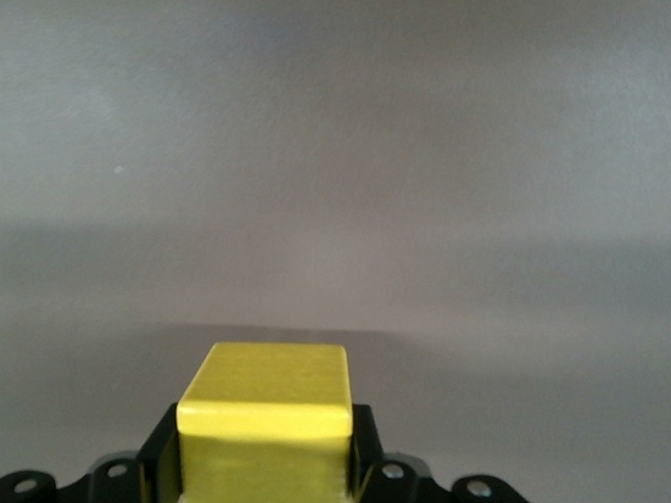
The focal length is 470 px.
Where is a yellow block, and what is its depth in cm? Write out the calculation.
Pixel: (264, 413)
Edge pixels: (180, 446), (348, 446)
Span in pixels = 348 − 180 = 168 px
Real span ≈ 4.8 cm
Depth = focal length × real span ÷ span in pixels = 470 × 4.8 ÷ 168 = 13.4 cm
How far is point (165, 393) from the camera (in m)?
0.23
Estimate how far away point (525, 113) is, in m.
0.20
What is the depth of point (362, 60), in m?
0.20
